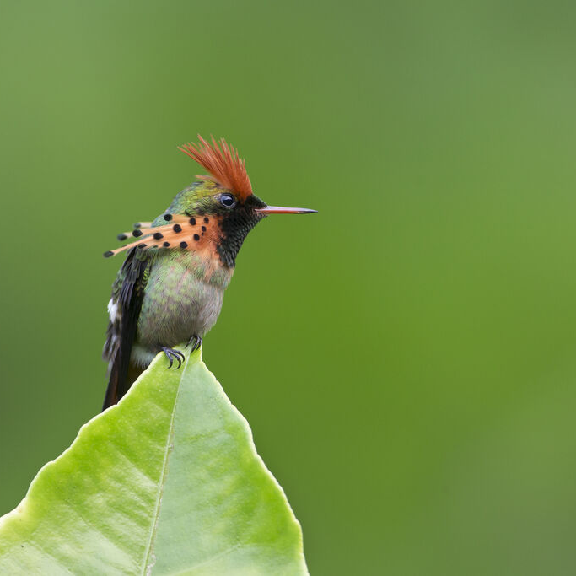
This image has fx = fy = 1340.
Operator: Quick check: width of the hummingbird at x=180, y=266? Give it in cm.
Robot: 2.5 cm
